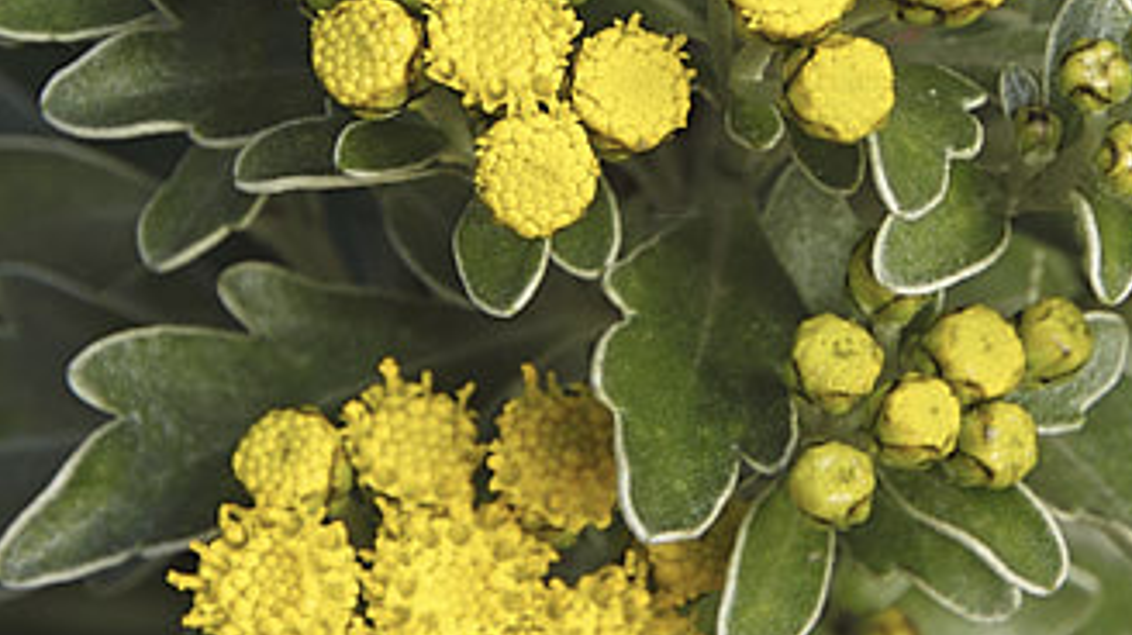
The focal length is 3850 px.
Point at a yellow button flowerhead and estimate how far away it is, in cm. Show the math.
Position in the image: (553, 457)
Endpoints: (529, 367), (574, 536)
Size in pixels = sqrt((574 - 529)**2 + (536 - 367)**2) = 175 px
Physical size ~ 1.1 cm
Distance from the camera = focal length * physical size / size in pixels = 3850 * 1.1 / 175 = 24.2 cm
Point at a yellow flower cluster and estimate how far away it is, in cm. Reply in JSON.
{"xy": [450, 616], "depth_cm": 23.0}
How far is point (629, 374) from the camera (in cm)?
23.1
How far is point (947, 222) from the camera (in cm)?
22.9
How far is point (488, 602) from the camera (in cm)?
23.2
